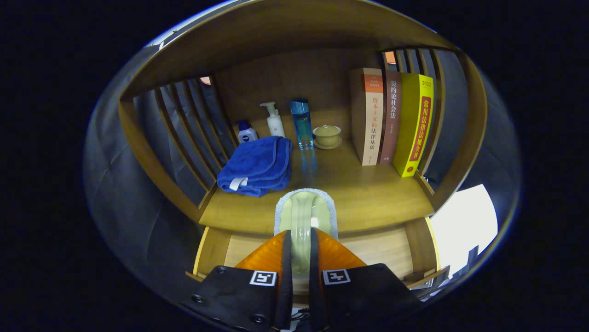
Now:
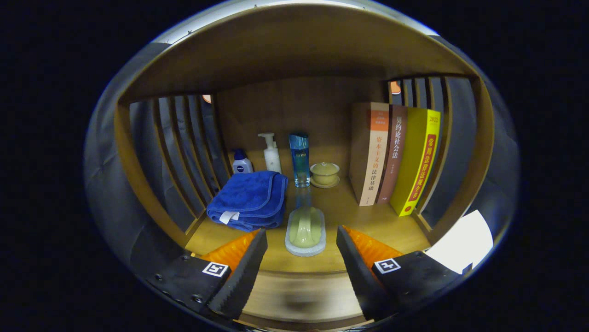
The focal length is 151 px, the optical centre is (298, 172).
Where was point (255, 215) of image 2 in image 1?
[262, 178]
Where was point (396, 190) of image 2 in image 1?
[397, 150]
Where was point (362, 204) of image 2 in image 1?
[365, 163]
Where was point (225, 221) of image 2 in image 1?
[235, 188]
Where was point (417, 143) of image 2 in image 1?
[413, 104]
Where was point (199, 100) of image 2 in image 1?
[198, 83]
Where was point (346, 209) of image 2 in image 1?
[350, 168]
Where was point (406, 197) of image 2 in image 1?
[406, 157]
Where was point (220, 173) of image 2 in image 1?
[228, 147]
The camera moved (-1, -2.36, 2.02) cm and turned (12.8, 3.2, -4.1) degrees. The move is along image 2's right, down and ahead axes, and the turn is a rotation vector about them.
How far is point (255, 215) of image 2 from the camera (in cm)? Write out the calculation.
Same point in image 1: (262, 178)
Lens distortion: too large to triangulate
Depth by eye ≈ 30.1 cm
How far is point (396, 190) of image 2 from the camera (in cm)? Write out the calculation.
Same point in image 1: (397, 150)
Lens distortion: too large to triangulate
Depth by eye ≈ 31.5 cm
